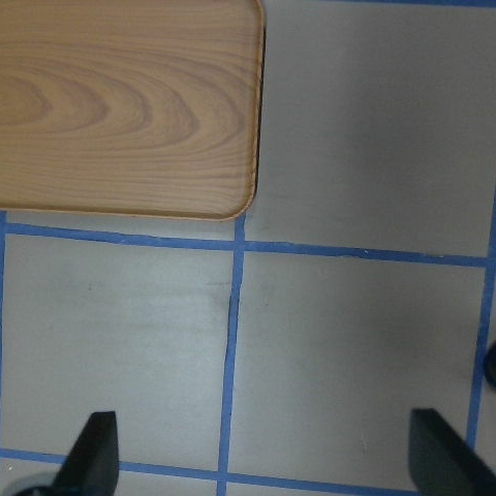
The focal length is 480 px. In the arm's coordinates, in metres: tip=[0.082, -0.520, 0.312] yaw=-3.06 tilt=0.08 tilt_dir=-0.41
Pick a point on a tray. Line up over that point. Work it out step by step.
Tray: at (90, 105)
Going straight down, the gripper lands at: (259, 287)
Offset right in the image: about -0.163 m
Offset up in the image: about 0.178 m
Image right, in the arm's axes = (cos(yaw), sin(yaw)) = (cos(-3.06), sin(-3.06)) = (-0.997, -0.082)
Image up, in the arm's axes = (-sin(yaw), cos(yaw)) = (0.082, -0.997)
Move = offset right * image right + offset up * image up = -0.163 * (-0.997, -0.082) + 0.178 * (0.082, -0.997) = (0.177, -0.164) m
New position = tip + move = (0.082, -0.520) + (0.177, -0.164) = (0.259, -0.684) m
Length of the move = sqrt(0.177^2 + (-0.164)^2) = 0.241 m
Lined up already (within 0.02 m)? 0.241 >= 0.02, so no
